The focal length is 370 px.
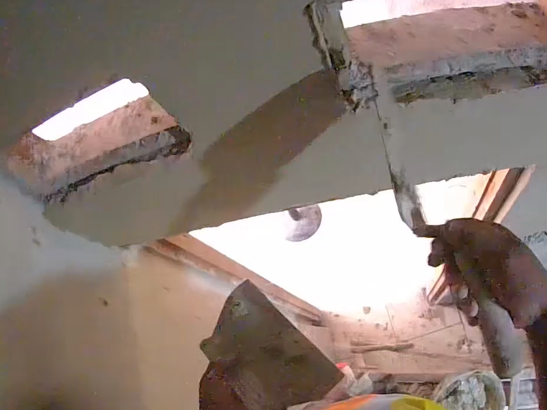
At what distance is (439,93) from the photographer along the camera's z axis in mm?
392

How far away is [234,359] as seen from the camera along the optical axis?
47.6 cm

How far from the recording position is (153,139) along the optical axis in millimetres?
468

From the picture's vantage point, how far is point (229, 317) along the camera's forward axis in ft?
1.757

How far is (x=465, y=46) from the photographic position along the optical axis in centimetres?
37.0

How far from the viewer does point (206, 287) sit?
98.4 cm

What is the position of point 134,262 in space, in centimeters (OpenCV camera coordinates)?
(-30.4, 12.3, 74.9)

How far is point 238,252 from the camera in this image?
94.78 inches

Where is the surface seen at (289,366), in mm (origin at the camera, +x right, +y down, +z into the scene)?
(25, 220, 464)

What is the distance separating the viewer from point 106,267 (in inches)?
25.95

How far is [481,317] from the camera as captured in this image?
0.270 metres
